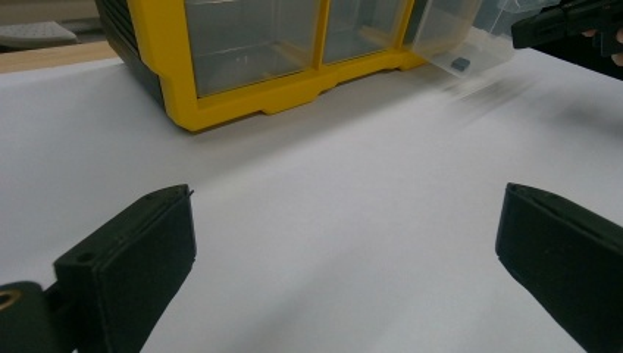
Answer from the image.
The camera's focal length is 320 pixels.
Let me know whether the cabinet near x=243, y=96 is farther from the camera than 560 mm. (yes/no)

No.

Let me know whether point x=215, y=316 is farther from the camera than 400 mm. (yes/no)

No.

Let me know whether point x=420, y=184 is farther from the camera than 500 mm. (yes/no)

No.

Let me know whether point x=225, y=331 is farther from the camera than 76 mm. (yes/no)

Yes.

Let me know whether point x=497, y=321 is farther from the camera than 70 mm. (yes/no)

Yes.

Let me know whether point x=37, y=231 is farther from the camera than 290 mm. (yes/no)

No.

